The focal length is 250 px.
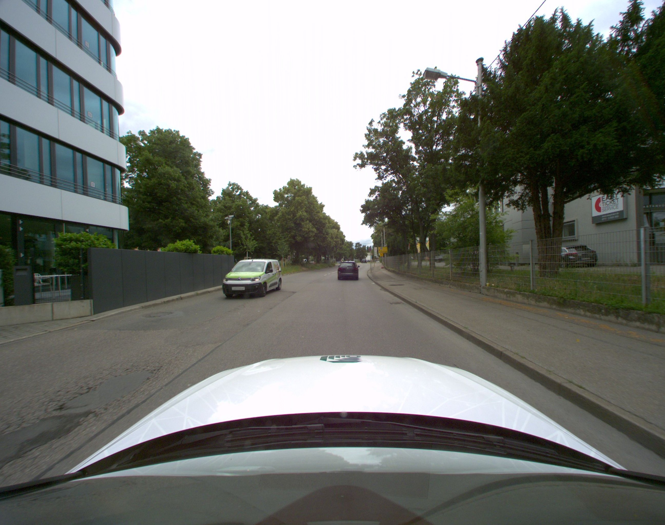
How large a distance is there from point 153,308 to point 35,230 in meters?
26.1

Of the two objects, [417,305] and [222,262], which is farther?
[222,262]

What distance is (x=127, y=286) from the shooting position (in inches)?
332

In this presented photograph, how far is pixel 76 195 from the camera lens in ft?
38.4

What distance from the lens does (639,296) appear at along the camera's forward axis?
4.47m

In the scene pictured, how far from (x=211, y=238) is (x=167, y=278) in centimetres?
1960

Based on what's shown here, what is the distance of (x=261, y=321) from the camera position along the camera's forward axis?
649 centimetres

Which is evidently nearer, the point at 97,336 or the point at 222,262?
the point at 97,336

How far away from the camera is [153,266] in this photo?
9.56m

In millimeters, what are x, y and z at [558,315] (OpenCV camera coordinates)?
(4864, 1173, 5472)

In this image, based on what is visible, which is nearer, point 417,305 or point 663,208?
point 417,305

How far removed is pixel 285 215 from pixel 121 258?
3156cm

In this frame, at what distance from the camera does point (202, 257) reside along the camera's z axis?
13153 mm

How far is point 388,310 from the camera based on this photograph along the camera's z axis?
7.78m

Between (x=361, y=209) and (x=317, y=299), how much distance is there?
47.0 ft

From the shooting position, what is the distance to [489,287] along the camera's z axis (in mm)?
8568

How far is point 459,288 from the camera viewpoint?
10.8m

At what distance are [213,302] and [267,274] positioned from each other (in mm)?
2900

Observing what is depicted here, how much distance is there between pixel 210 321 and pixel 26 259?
5483mm

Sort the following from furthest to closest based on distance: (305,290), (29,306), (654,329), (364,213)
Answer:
1. (364,213)
2. (305,290)
3. (29,306)
4. (654,329)

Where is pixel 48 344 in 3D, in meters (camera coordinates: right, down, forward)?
(-5.60, 1.60, 4.83)

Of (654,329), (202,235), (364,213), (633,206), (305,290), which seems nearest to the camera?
(654,329)

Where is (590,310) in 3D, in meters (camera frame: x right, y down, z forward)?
(5.23, 1.00, 5.13)
